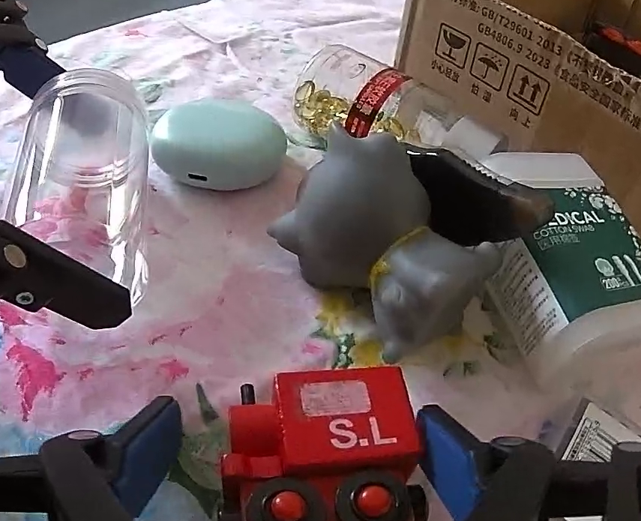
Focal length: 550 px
* **the red toy train seen at (319, 470) depth estimate (centimetres):** 11.9
* **the spot at (441, 489) depth estimate (centimetres):** 11.2
* **the spot at (275, 248) depth estimate (centimetres):** 21.3
* **the spot at (468, 471) depth estimate (centimetres):** 9.8
